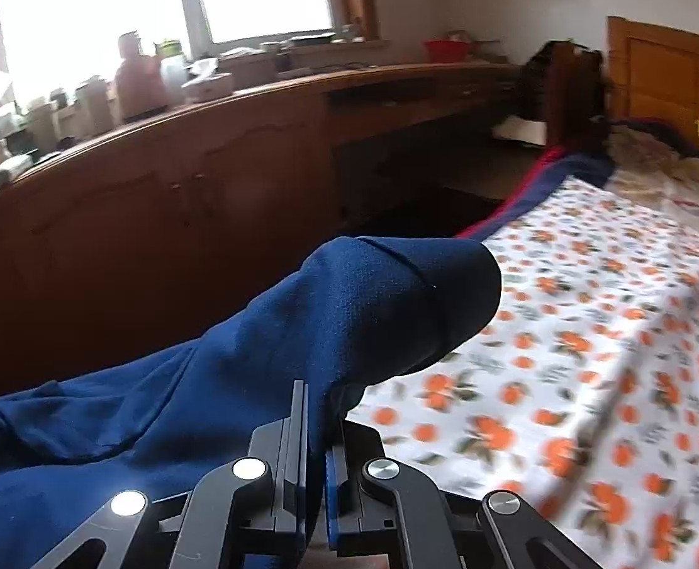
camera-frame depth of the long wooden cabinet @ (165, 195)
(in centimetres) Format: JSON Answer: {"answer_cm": 71.6}
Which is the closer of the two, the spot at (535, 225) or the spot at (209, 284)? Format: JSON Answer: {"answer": "spot at (535, 225)"}
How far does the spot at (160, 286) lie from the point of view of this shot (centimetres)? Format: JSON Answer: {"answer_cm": 77.4}
